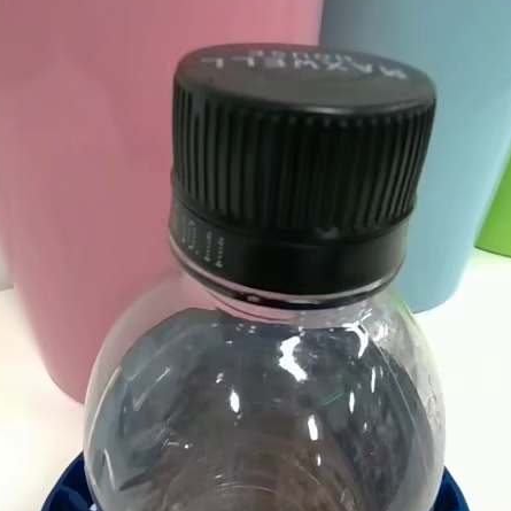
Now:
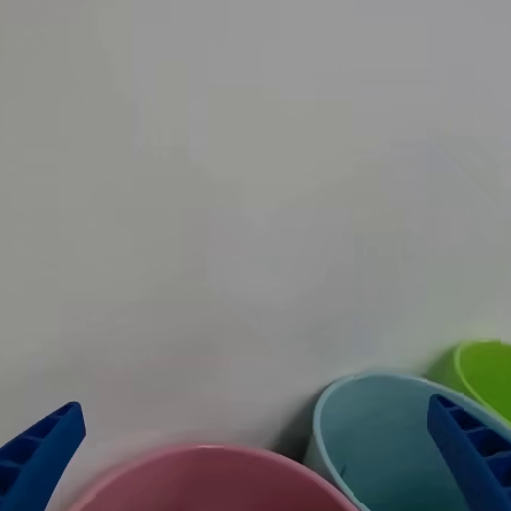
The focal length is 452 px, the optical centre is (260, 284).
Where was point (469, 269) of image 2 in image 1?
out of view
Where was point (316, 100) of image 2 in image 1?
out of view
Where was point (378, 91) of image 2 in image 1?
out of view
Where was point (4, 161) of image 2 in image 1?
out of view
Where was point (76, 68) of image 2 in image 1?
out of view
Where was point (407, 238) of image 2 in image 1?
out of view
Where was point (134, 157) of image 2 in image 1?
out of view
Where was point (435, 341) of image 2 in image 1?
out of view
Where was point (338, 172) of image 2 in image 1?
out of view
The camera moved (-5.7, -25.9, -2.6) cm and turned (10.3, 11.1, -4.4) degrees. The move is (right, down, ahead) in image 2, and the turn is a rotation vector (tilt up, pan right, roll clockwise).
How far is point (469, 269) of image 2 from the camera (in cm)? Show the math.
In image 1: out of view, so can't triangulate
Depth by eye ≈ 38.5 cm
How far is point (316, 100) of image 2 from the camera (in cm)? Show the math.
In image 1: out of view, so can't triangulate
Depth by eye ≈ 21.8 cm
